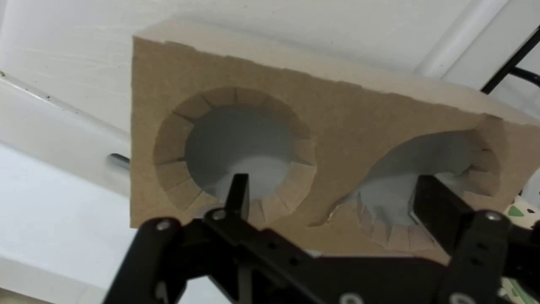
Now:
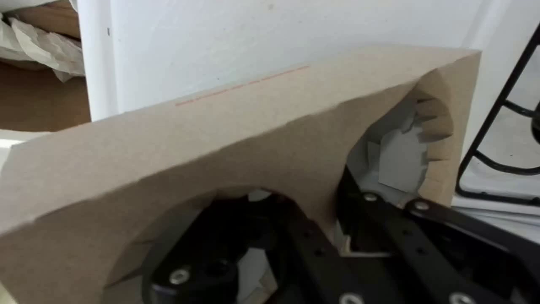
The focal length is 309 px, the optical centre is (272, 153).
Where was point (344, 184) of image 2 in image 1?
on the gripper
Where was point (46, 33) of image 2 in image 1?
out of view
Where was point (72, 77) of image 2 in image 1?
out of view
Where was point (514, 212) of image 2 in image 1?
hidden
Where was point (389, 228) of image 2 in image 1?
on the gripper
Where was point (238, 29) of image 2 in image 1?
out of view
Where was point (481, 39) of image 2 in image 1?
hidden
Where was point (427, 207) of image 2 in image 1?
on the gripper
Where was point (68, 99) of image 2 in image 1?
out of view
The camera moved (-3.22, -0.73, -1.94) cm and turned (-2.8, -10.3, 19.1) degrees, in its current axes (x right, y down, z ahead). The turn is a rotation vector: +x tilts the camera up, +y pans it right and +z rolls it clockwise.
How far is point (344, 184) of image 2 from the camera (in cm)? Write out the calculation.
Same point in image 1: it moves with the camera, so can't triangulate
Depth by eye ~ 14.4 cm
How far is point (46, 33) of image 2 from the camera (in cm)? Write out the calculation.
Same point in image 1: out of view, so can't triangulate
Depth by eye ~ 41.7 cm
